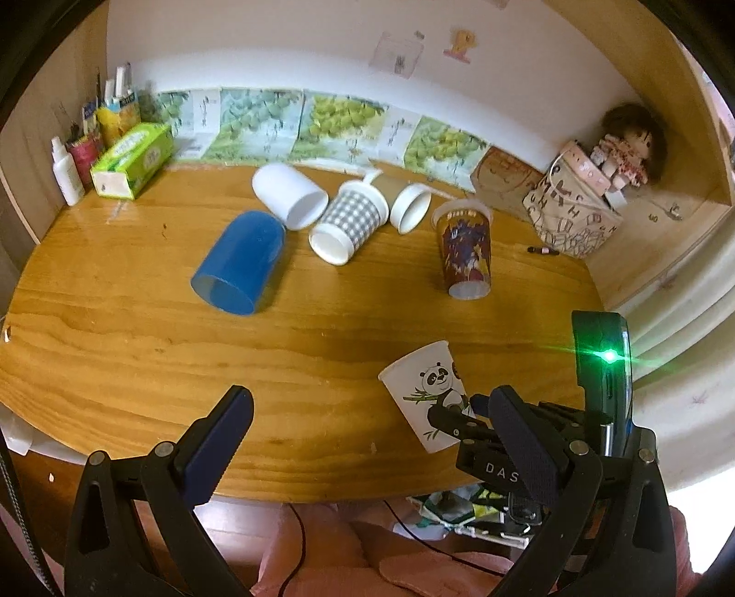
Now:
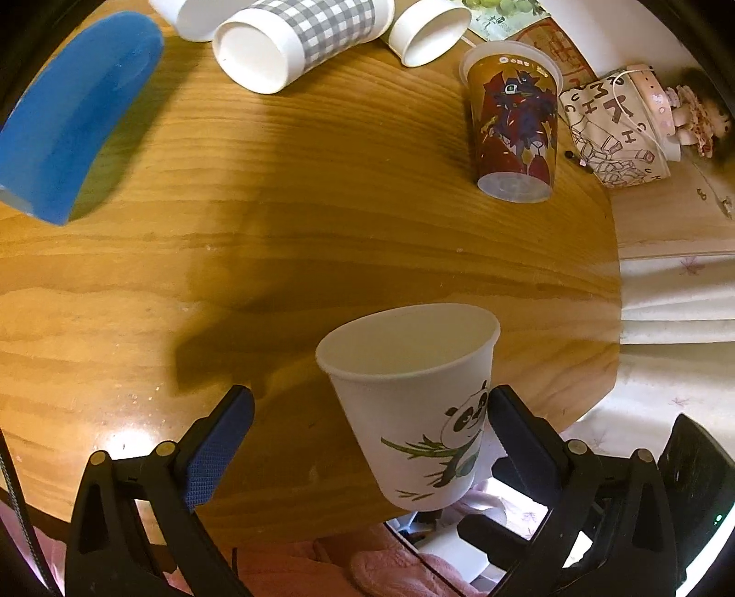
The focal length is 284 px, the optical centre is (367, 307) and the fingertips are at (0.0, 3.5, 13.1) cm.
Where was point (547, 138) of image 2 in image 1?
[478, 255]
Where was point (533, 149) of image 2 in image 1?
[469, 265]
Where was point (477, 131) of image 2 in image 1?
[444, 263]
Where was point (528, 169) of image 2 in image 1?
[468, 278]
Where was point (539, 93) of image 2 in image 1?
[470, 230]
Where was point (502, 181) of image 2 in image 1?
[459, 288]
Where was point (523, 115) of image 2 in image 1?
[462, 248]
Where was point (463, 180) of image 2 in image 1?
[441, 294]
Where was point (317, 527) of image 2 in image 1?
[369, 488]
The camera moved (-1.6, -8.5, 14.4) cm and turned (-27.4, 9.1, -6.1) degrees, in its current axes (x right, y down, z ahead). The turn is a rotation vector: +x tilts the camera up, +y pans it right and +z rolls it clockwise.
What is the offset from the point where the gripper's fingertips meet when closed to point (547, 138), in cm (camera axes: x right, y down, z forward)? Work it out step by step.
Match in image 1: (478, 255)
Lens distortion: too large to triangulate
Estimated depth ≈ 13.1 cm
Right of the camera ≈ 11.6 cm
Down from the camera ≈ -10.9 cm
From the fingertips = (right, down, depth) − fingertips = (11.6, -10.9, 13.1) − (0.0, 3.5, 13.1) = (11.6, -14.4, 0.0) cm
Would the fingertips close on that exact spot? no
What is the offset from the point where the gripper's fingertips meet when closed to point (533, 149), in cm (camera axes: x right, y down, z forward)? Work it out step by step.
Match in image 1: (469, 265)
Lens distortion: too large to triangulate
Estimated depth ≈ 13.2 cm
Right of the camera ≈ 10.1 cm
Down from the camera ≈ -9.7 cm
From the fingertips = (right, down, depth) − fingertips = (10.1, -9.7, 13.2) − (0.0, 3.5, 13.1) = (10.1, -13.2, 0.1) cm
Would the fingertips close on that exact spot? no
